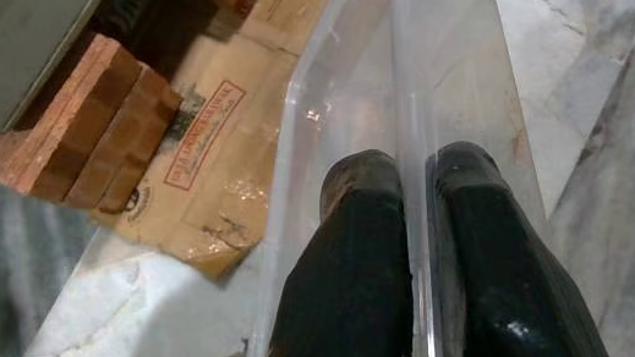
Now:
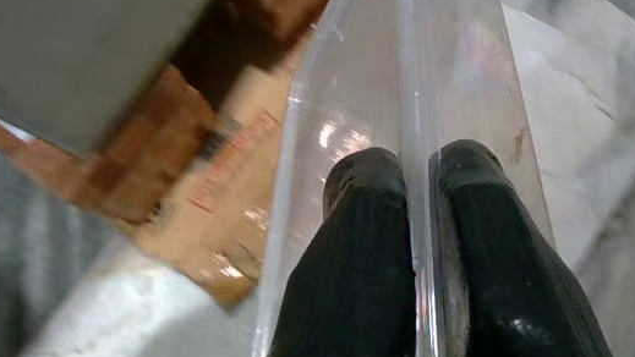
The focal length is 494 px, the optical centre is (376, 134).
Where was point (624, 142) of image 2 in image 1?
[596, 56]
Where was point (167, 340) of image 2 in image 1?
[164, 322]
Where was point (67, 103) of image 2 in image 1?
[6, 93]
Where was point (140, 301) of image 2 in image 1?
[130, 289]
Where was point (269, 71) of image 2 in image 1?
[225, 40]
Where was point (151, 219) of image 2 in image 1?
[130, 207]
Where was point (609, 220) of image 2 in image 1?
[591, 137]
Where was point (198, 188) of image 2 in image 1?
[172, 168]
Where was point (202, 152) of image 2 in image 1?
[170, 132]
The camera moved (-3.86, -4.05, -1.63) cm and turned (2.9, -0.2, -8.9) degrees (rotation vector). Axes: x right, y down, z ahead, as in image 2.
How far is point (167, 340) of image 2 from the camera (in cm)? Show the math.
In image 1: (164, 322)
Lens distortion: small
Without the rotation = (164, 322) rotated by (-2.9, 0.2, 8.9) degrees = (133, 315)
Parallax in x = 133 - 167 = -34 px
Pixels from centre = 133 - 376 = -243 px
Depth = (focal length * move right - pixels from centre * move ahead) / parallax = (494 * (-3.86) - (-243) * (-1.63)) / (-34) = (-1906.84 - 396.09) / (-34) = -2302.93 / (-34) = 67.7 cm
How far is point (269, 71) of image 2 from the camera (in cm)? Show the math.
In image 1: (225, 40)
Lens distortion: small
Without the rotation = (225, 40) rotated by (-2.9, 0.2, 8.9) degrees = (243, 44)
Parallax in y = 44 - 71 = -27 px
Pixels from centre = 44 - 134 = -90 px
Depth = (focal length * move down - pixels from centre * move ahead) / parallax = (494 * (-4.05) - (-90) * (-1.63)) / (-27) = (-2000.7 - 146.7) / (-27) = -2147.4 / (-27) = 79.5 cm
